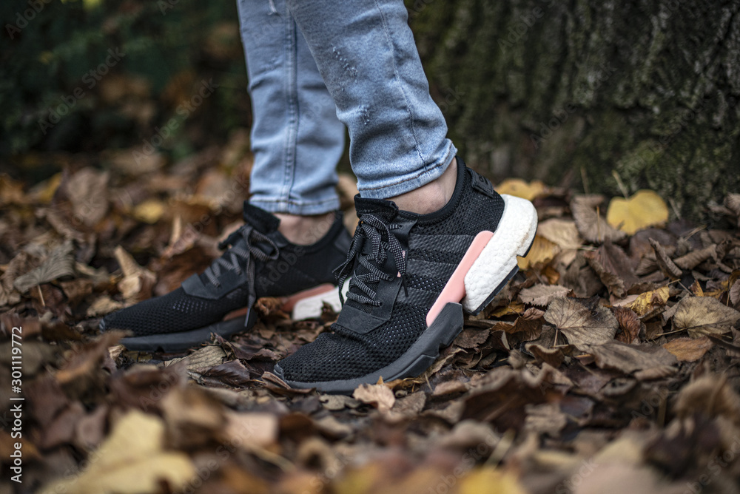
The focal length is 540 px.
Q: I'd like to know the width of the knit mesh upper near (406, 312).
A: 107mm.
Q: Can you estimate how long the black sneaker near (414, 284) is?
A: 264mm.
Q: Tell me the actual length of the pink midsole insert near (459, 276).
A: 104mm.
